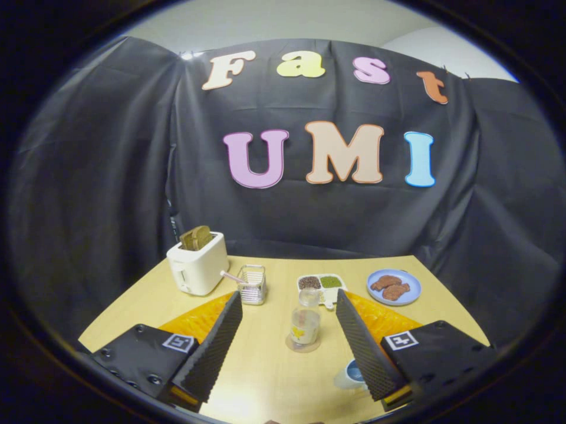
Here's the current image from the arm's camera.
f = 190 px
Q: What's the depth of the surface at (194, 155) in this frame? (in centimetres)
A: 84.4cm
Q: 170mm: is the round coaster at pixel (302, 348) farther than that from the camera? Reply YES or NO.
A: YES
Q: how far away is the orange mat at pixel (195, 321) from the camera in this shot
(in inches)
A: 3.6in
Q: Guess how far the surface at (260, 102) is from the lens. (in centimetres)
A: 76.9cm
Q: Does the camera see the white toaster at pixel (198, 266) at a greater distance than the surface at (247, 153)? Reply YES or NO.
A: NO
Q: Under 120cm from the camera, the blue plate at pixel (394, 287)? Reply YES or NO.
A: YES
